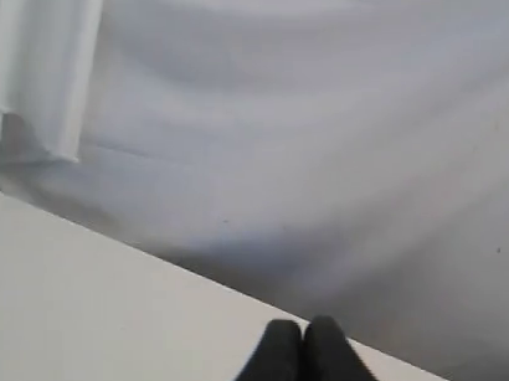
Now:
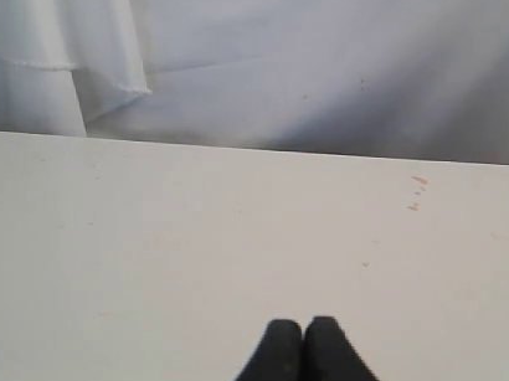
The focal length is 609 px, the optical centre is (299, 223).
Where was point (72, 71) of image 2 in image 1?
[4, 115]
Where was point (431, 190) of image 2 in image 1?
hidden
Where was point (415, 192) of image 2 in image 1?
hidden
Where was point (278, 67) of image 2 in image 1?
[211, 186]
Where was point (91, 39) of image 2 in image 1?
[37, 93]
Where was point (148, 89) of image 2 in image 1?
[75, 158]
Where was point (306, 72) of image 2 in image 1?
[235, 200]
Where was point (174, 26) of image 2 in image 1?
[125, 112]
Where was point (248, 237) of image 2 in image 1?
[118, 366]
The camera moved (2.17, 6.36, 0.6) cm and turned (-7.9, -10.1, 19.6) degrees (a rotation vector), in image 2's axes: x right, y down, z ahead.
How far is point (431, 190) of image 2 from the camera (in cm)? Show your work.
Match in image 1: hidden, so can't triangulate
Depth by eye ≈ 63.6 cm
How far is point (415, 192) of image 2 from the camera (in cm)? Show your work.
Match in image 1: hidden, so can't triangulate
Depth by eye ≈ 62.8 cm
